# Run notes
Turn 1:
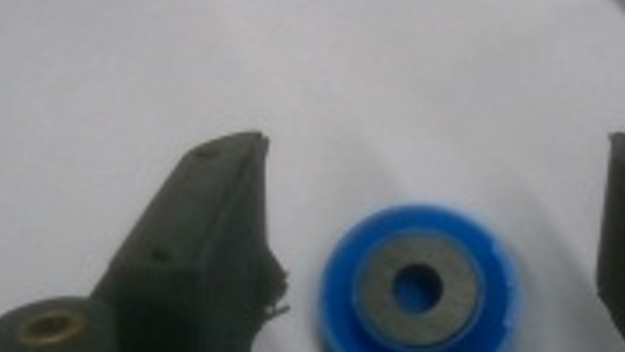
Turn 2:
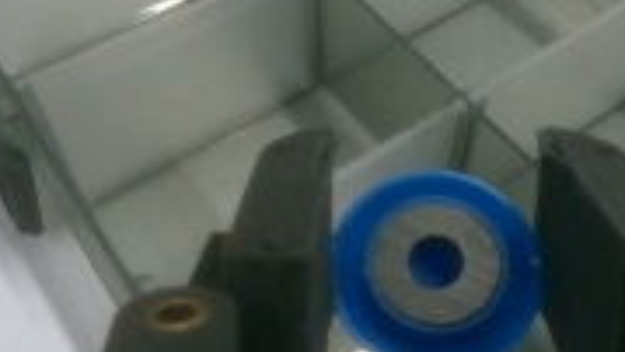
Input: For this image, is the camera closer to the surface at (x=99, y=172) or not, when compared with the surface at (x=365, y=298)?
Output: no
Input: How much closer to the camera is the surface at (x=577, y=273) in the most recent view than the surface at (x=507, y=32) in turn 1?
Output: 2.4 inches
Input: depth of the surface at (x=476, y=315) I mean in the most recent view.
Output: about 3.5 inches
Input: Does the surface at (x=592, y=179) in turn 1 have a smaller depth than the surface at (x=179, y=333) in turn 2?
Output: no
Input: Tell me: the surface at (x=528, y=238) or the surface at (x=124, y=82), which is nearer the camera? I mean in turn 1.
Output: the surface at (x=528, y=238)
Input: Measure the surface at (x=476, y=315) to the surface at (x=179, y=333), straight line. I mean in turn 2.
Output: about 1.5 inches
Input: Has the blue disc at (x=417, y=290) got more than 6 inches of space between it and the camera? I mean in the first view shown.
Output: no
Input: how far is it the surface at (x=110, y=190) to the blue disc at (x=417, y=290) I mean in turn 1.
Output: about 2.3 inches
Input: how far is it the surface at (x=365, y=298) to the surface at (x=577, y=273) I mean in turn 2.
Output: about 1.0 inches
